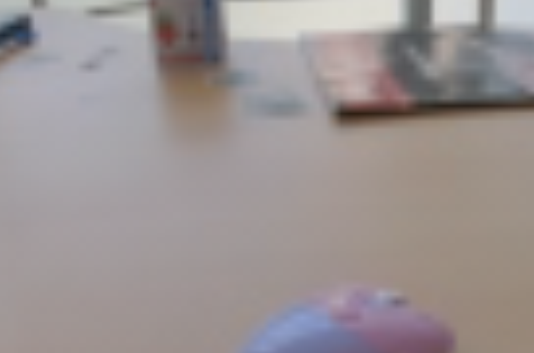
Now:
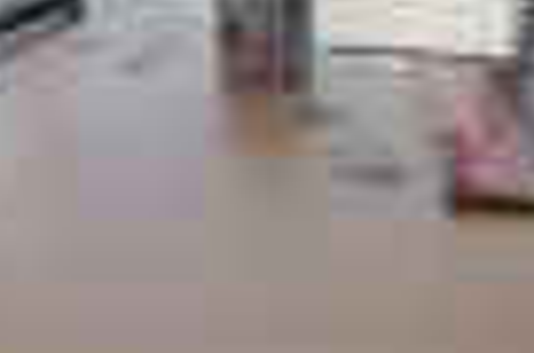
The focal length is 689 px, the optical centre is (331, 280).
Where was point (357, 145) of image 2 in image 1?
[267, 92]
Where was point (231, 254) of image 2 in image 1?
[187, 165]
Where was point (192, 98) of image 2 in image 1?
[137, 81]
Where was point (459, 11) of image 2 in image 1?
[350, 10]
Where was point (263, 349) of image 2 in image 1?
[218, 209]
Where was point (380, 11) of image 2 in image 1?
[279, 22]
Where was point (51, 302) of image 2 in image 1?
[64, 209]
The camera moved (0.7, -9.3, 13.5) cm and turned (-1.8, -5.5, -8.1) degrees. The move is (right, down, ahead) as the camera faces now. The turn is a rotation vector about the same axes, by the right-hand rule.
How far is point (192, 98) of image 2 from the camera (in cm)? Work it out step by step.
Match in image 1: (137, 81)
Lens distortion: too large to triangulate
Depth: about 48.3 cm
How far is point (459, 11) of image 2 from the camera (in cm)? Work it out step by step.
Match in image 1: (350, 10)
Lens distortion: too large to triangulate
Depth: about 176.1 cm
